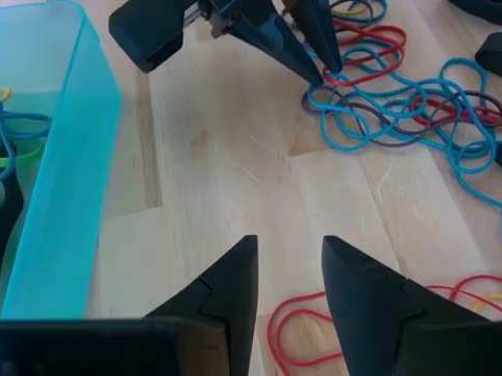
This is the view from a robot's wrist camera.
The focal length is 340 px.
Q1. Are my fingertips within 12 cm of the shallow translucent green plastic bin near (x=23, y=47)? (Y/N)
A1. N.

